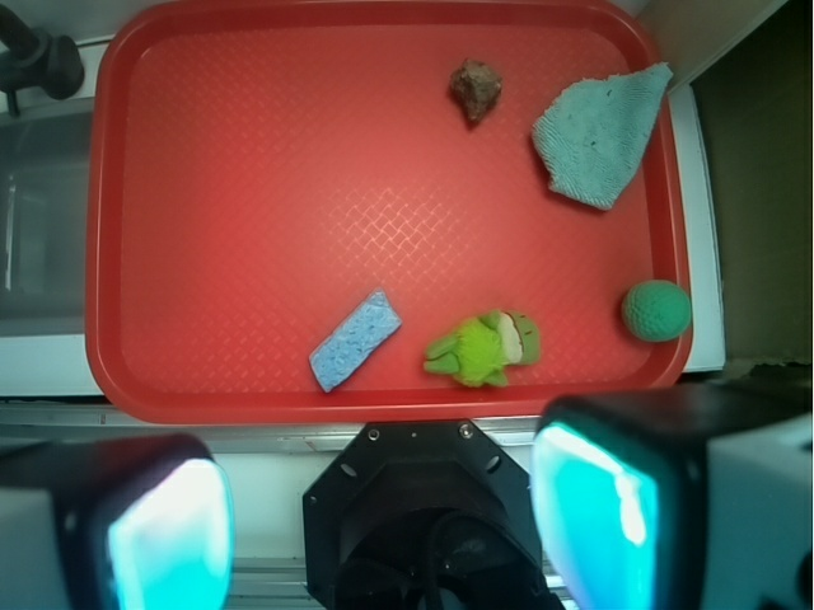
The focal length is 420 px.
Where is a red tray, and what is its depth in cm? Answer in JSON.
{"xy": [256, 191], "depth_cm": 29.0}
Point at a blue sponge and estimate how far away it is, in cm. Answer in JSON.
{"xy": [355, 339], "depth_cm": 26.8}
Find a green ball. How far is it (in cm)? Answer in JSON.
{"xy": [658, 310], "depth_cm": 25.1}
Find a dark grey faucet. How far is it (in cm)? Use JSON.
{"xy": [38, 56], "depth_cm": 26.3}
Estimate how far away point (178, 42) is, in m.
0.295
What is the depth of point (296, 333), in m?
0.284
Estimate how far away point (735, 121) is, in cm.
27.4
